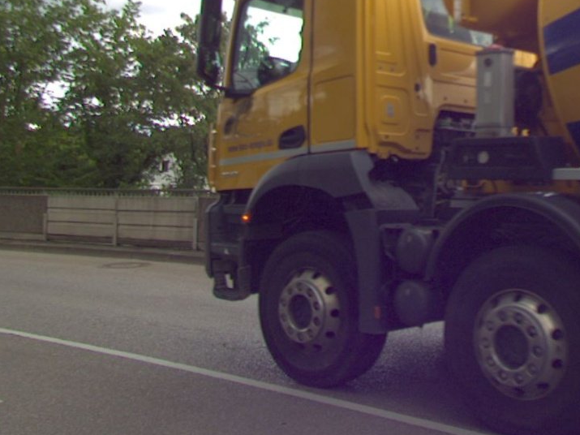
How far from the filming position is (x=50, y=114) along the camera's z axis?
2694cm

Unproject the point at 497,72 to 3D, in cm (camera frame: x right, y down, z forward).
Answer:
(125, -84, 469)

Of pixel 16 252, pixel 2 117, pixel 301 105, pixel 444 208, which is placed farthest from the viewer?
pixel 2 117

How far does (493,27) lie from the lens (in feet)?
15.4

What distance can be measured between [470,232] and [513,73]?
993 mm

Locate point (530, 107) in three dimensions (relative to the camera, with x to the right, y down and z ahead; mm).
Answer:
(1516, -666, 4893)

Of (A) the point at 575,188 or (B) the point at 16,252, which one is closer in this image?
(A) the point at 575,188

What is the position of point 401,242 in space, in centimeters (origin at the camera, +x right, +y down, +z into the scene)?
(78, 17, 552)

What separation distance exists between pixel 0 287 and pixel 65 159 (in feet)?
52.6

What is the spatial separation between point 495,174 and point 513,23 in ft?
3.11

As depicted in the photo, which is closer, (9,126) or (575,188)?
(575,188)

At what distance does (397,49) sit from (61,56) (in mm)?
25512

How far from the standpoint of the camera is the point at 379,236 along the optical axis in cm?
551

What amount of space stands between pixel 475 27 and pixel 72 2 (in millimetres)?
26326

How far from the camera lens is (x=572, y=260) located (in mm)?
4495

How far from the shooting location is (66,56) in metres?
29.7

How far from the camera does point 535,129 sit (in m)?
5.00

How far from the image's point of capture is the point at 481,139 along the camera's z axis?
467cm

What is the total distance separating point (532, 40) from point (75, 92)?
2303cm

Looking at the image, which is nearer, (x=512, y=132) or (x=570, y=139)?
(x=512, y=132)

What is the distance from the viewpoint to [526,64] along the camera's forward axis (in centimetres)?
488

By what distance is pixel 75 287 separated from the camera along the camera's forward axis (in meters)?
11.4

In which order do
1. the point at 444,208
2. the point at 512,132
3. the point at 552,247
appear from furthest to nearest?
1. the point at 444,208
2. the point at 512,132
3. the point at 552,247
